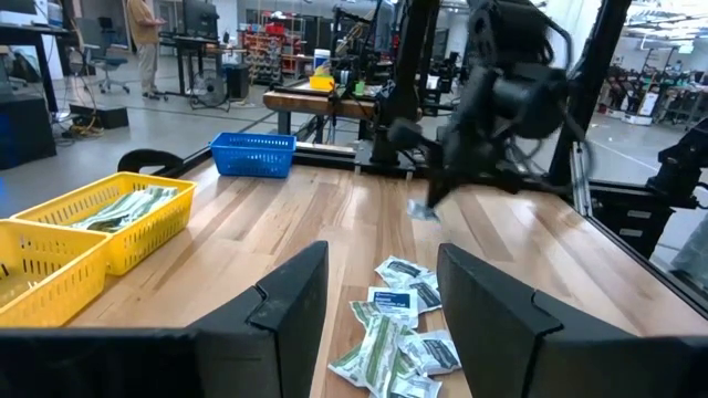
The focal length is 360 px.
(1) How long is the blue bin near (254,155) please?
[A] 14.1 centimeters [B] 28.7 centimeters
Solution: A
